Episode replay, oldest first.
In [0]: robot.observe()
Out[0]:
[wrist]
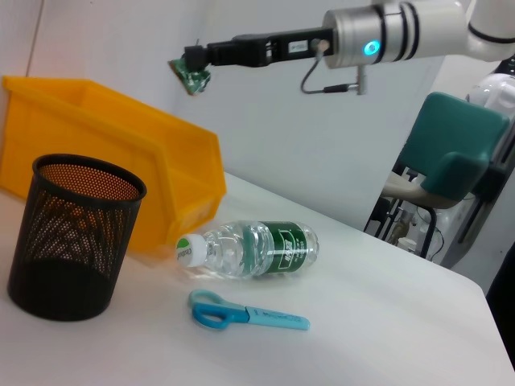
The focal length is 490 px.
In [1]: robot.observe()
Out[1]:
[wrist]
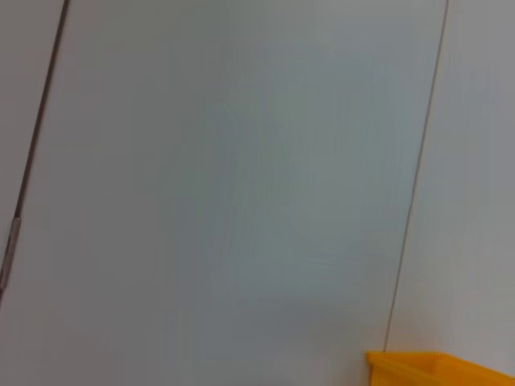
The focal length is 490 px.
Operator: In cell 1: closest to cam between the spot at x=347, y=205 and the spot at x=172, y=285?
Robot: the spot at x=172, y=285
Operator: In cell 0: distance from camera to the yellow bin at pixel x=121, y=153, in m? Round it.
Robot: roughly 0.47 meters
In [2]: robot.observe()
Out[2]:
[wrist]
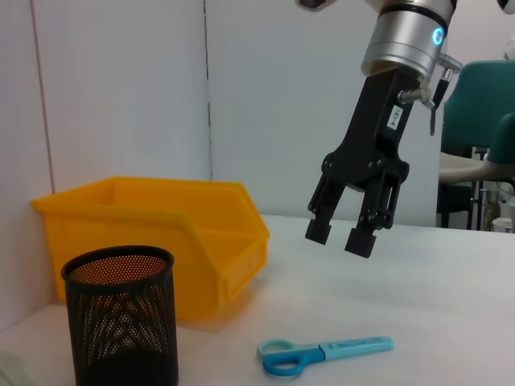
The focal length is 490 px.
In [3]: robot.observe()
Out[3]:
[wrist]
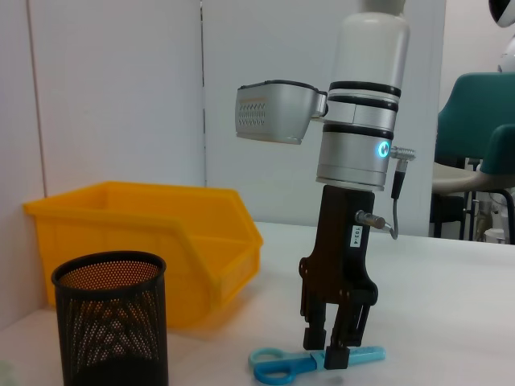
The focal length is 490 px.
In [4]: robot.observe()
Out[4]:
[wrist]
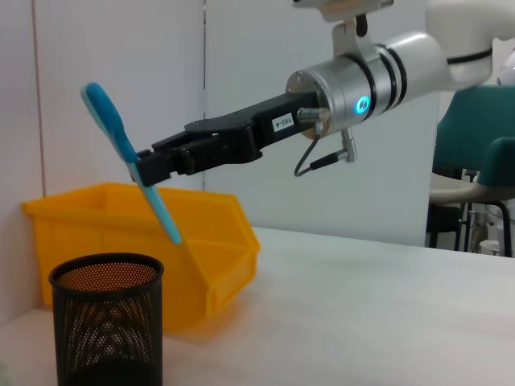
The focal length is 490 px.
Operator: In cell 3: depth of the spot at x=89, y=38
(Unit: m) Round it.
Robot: roughly 0.59 meters
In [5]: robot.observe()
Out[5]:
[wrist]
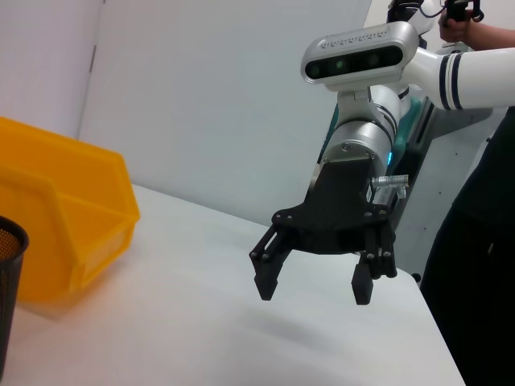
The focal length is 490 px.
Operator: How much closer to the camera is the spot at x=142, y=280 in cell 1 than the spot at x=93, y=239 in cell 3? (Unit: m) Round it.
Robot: 0.12 meters
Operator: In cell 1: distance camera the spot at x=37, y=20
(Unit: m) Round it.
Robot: roughly 0.32 meters
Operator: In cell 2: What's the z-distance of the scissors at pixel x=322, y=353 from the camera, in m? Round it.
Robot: roughly 0.42 meters
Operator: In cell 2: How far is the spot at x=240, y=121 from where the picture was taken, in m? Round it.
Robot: roughly 0.89 meters
